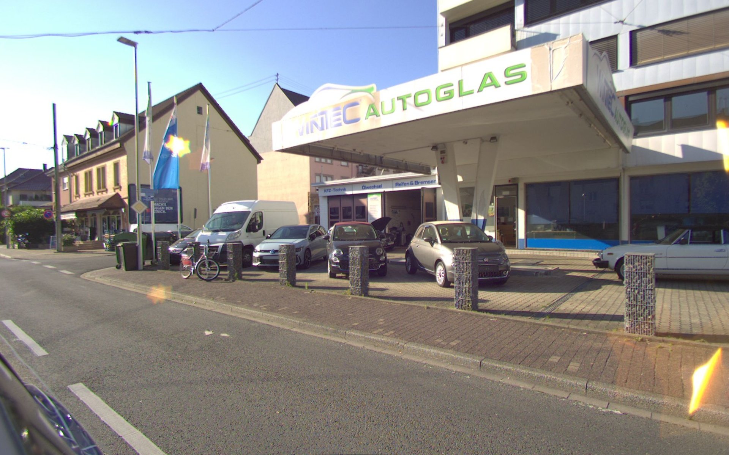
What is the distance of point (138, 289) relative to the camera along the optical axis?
1031 cm

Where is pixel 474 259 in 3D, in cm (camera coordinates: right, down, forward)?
(185, 52, 607)

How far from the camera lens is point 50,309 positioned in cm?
765

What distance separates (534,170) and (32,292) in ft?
56.3

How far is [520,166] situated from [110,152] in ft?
94.2

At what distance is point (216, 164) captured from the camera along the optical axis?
32738 mm

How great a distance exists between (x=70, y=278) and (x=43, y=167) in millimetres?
66778

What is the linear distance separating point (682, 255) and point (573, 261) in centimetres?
511

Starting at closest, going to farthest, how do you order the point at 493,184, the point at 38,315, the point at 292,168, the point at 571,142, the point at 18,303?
the point at 38,315
the point at 18,303
the point at 493,184
the point at 571,142
the point at 292,168

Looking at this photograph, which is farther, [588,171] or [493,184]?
[588,171]

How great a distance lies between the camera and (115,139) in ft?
94.7

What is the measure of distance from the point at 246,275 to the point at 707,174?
50.9ft

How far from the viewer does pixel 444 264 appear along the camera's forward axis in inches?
337

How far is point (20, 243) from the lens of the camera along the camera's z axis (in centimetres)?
3185

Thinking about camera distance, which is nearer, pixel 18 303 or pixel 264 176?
pixel 18 303

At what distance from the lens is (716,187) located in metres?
12.6

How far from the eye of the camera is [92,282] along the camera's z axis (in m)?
12.4

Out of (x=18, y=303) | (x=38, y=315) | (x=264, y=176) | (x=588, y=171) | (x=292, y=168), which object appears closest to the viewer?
(x=38, y=315)

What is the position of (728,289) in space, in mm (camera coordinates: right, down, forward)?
(7287, 1203, 7460)

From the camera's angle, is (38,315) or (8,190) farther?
(8,190)

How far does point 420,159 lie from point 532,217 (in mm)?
5521

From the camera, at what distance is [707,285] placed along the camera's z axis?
784 cm

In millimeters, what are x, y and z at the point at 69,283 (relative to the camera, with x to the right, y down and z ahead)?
(-9291, 1775, 12169)
